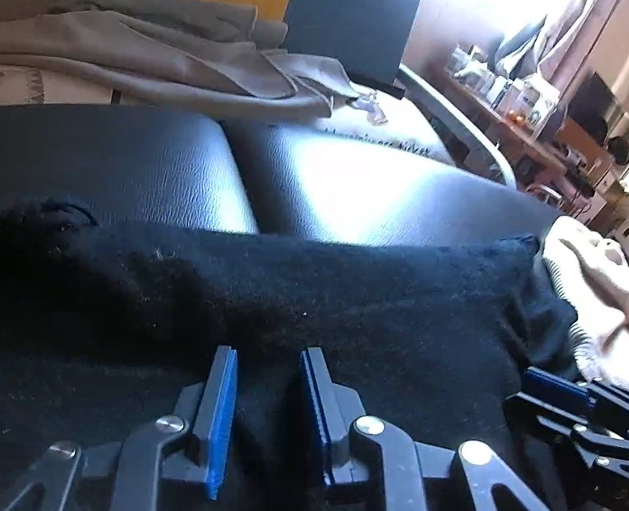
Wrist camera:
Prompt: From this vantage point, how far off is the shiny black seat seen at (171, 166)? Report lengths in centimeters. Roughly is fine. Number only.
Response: 21

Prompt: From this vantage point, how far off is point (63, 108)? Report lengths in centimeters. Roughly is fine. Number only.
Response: 21

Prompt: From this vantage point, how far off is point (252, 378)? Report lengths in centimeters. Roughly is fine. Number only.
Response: 12

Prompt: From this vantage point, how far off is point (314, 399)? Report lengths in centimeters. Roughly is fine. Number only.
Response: 9

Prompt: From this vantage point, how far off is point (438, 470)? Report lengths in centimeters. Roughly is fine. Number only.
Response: 7

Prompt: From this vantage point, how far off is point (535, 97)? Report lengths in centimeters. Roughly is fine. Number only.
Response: 116

